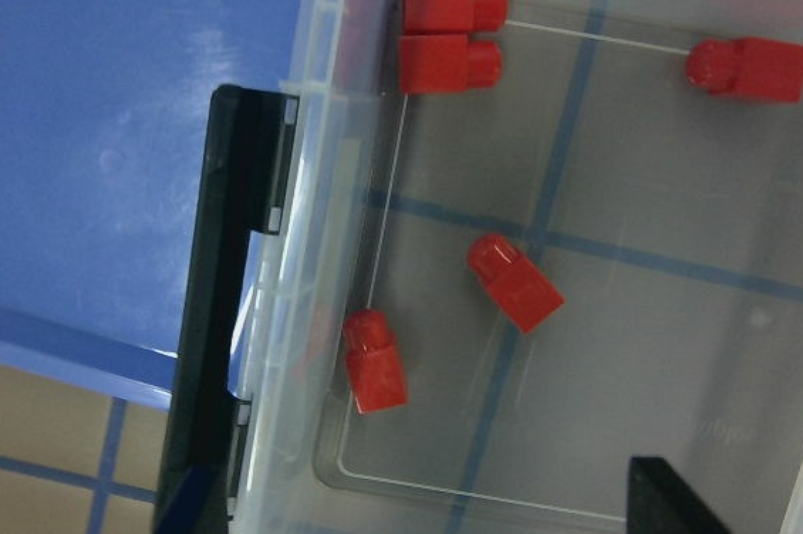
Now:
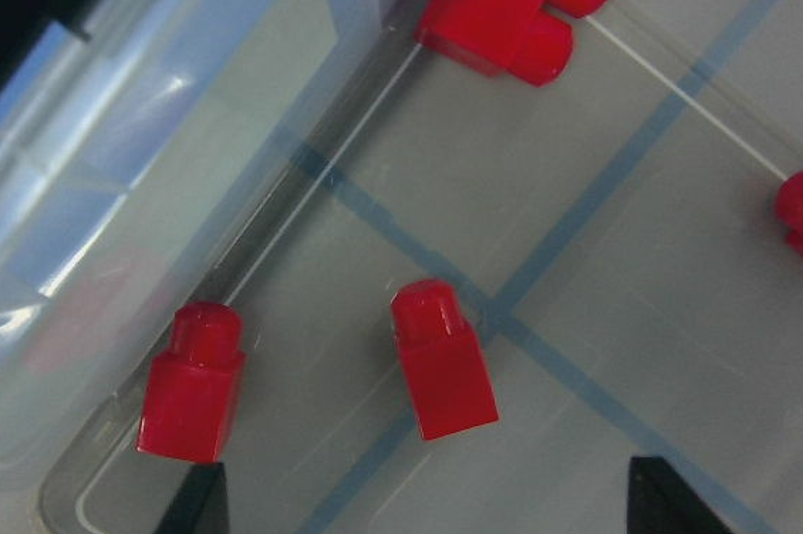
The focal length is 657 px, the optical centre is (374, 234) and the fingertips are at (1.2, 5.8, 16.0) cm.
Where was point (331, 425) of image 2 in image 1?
[467, 351]
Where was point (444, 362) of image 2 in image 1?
[515, 282]
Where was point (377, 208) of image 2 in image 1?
[430, 206]
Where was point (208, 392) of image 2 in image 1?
[384, 363]
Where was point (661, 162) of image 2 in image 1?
[598, 86]
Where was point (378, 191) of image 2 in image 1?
[426, 195]
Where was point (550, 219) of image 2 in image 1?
[543, 159]
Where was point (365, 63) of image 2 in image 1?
[380, 121]
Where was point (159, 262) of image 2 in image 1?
[327, 301]
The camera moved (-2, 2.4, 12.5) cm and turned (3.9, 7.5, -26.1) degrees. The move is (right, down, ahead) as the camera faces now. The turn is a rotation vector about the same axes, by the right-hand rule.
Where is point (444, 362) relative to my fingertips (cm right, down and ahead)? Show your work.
Match in image 1: (515, 282)
Lens distortion: small
With the camera's turn undone = (515, 282) rotated by (-3.9, -7.5, 26.1) degrees = (386, 362)
Parallax in x = 386 - 444 = -58 px
Pixels from centre = 386 - 374 = 12 px
Depth = (focal length · move right - pixels from centre · move ahead) / parallax = (657 · (-2) - 12 · 12.5) / (-58) = (-1314 - 150) / (-58) = -1464 / (-58) = 25.2 cm
Right of the camera = (x - centre x) · depth / focal length = (444 - 374) · 25.2 / 657 = 2.7 cm
Down from the camera = (y - centre y) · depth / focal length = (362 - 234) · 25.2 / 657 = 4.9 cm
Offset = (right, down, depth) - fingertips = (2.7, 4.9, 25.2) - (1.2, 5.8, 16.0) = (1.5, -0.9, 9.2) cm
If I closed now, would that point be between the fingertips? no
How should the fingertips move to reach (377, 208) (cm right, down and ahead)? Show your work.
Match in image 1: (430, 206)
Lens distortion: small
With the camera's turn undone = (430, 206) rotated by (-3.9, -7.5, 26.1) degrees = (343, 257)
Parallax in y = 257 - 208 = 49 px
Pixels from centre = 257 - 234 = 23 px
Depth = (focal length · move down - pixels from centre · move ahead) / parallax = (657 · 2.4 - 23 · 12.5) / 49 = (1576.8 - 287.5) / 49 = 1289.3 / 49 = 26.3 cm
Right of the camera = (x - centre x) · depth / focal length = (377 - 374) · 26.3 / 657 = 0.1 cm
Down from the camera = (y - centre y) · depth / focal length = (208 - 234) · 26.3 / 657 = -1.0 cm
Offset = (right, down, depth) - fingertips = (0.1, -1.0, 26.3) - (1.2, 5.8, 16.0) = (-1.1, -6.8, 10.3) cm
If I closed now, would that point be between the fingertips? no
